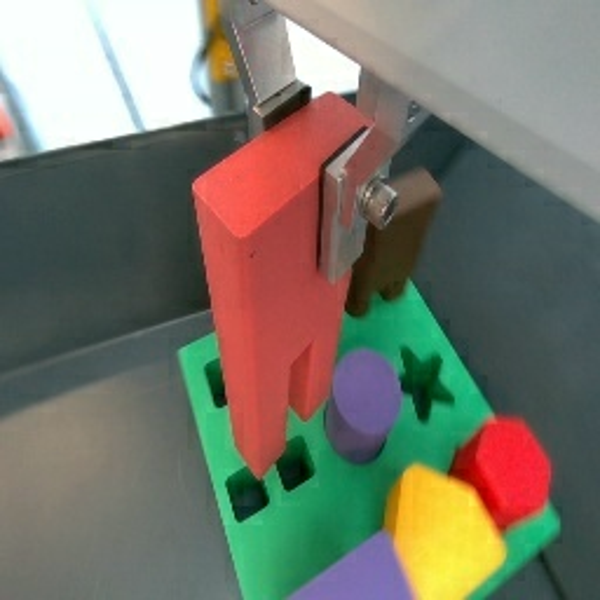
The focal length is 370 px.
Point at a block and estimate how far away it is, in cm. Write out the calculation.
Position in the image: (512, 472)
Edges: (482, 493), (538, 444)
Size in pixels = √((538 - 482)² + (493 - 444)²) = 74 px
Physical size ≈ 4.8 cm
Depth = focal length × physical size / size in pixels = 370 × 4.8 / 74 = 24.0 cm
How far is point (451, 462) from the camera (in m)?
0.29
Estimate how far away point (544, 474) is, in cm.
23.9
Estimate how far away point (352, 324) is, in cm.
34.5
